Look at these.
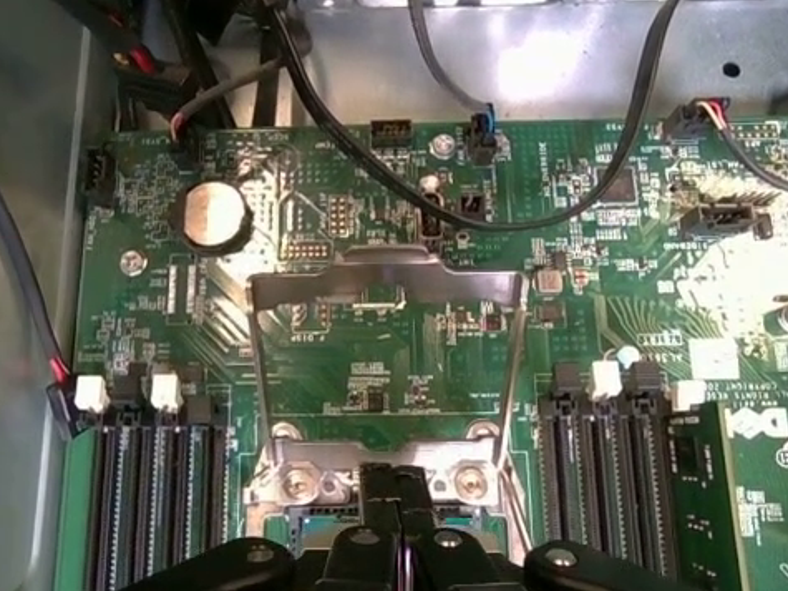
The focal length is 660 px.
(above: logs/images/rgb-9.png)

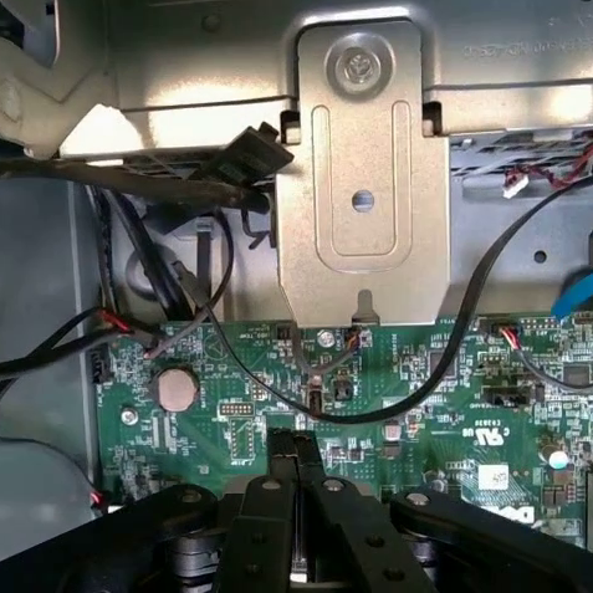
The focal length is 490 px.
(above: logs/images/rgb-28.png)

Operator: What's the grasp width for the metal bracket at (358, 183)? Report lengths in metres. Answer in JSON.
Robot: {"result_m": 0.047}
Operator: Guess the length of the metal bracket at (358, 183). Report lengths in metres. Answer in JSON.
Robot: {"result_m": 0.072}
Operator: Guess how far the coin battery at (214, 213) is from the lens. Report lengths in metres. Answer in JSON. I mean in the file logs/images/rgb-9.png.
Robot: {"result_m": 0.194}
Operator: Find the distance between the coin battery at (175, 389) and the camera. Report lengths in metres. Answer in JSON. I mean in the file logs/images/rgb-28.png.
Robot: {"result_m": 0.226}
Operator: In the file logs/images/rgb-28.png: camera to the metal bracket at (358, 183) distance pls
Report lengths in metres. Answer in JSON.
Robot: {"result_m": 0.136}
